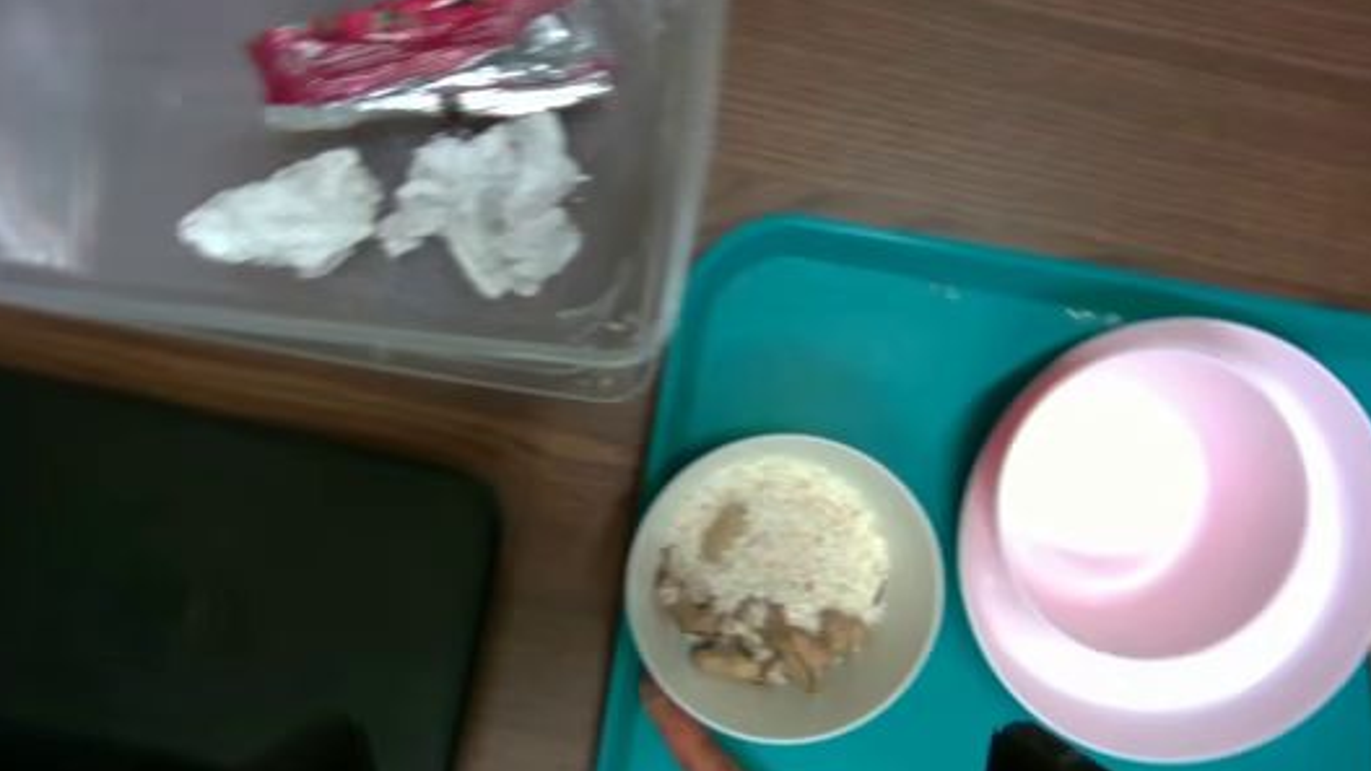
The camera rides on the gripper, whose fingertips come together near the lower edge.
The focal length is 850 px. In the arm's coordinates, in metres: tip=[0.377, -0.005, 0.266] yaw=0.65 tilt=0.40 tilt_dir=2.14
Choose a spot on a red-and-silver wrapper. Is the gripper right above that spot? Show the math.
Red-and-silver wrapper: at (453, 50)
Spot straight below the gripper: (659, 512)
Gap right in the picture ≈ -0.079 m
Gap up in the picture ≈ 0.169 m
Picture right, in the arm's axes = (cos(yaw), sin(yaw)) = (cos(0.65), sin(0.65)) = (0.796, 0.605)
Picture up, in the arm's axes = (-sin(yaw), cos(yaw)) = (-0.605, 0.796)
Move = gap right * picture right + gap up * picture up = -0.079 * (0.796, 0.605) + 0.169 * (-0.605, 0.796) = (-0.165, 0.087) m
New position = tip + move = (0.377, -0.005) + (-0.165, 0.087) = (0.212, 0.082) m
Distance to move = sqrt((-0.165)^2 + 0.087^2) = 0.187 m
Lined up (within 0.02 m)? 0.187 >= 0.02, so no
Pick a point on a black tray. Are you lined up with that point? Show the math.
Black tray: at (157, 582)
Spot straight below the gripper: (659, 512)
Gap right in the picture ≈ -0.217 m
Gap up in the picture ≈ -0.039 m
Picture right, in the arm's axes = (cos(yaw), sin(yaw)) = (cos(0.65), sin(0.65)) = (0.796, 0.605)
Picture up, in the arm's axes = (-sin(yaw), cos(yaw)) = (-0.605, 0.796)
Move = gap right * picture right + gap up * picture up = -0.217 * (0.796, 0.605) + (-0.039) * (-0.605, 0.796) = (-0.149, -0.162) m
New position = tip + move = (0.377, -0.005) + (-0.149, -0.162) = (0.228, -0.167) m
Distance to move = sqrt((-0.149)^2 + (-0.162)^2) = 0.220 m
Lined up (within 0.02 m)? 0.220 >= 0.02, so no
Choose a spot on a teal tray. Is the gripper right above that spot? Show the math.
Teal tray: at (868, 336)
Spot straight below the gripper: (659, 512)
Gap right in the picture ≈ 0.088 m
Gap up in the picture ≈ 0.071 m
Picture right, in the arm's axes = (cos(yaw), sin(yaw)) = (cos(0.65), sin(0.65)) = (0.796, 0.605)
Picture up, in the arm's axes = (-sin(yaw), cos(yaw)) = (-0.605, 0.796)
Move = gap right * picture right + gap up * picture up = 0.088 * (0.796, 0.605) + 0.071 * (-0.605, 0.796) = (0.027, 0.110) m
New position = tip + move = (0.377, -0.005) + (0.027, 0.110) = (0.404, 0.105) m
Distance to move = sqrt(0.027^2 + 0.110^2) = 0.113 m
Lined up (within 0.02 m)? 0.113 >= 0.02, so no
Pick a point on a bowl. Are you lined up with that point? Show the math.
Bowl: at (769, 715)
Spot straight below the gripper: (659, 512)
Gap right in the picture ≈ 0.045 m
Gap up in the picture ≈ -0.083 m
Picture right, in the arm's axes = (cos(yaw), sin(yaw)) = (cos(0.65), sin(0.65)) = (0.796, 0.605)
Picture up, in the arm's axes = (-sin(yaw), cos(yaw)) = (-0.605, 0.796)
Move = gap right * picture right + gap up * picture up = 0.045 * (0.796, 0.605) + (-0.083) * (-0.605, 0.796) = (0.086, -0.039) m
New position = tip + move = (0.377, -0.005) + (0.086, -0.039) = (0.463, -0.044) m
Distance to move = sqrt(0.086^2 + (-0.039)^2) = 0.094 m
Lined up (within 0.02 m)? 0.094 >= 0.02, so no
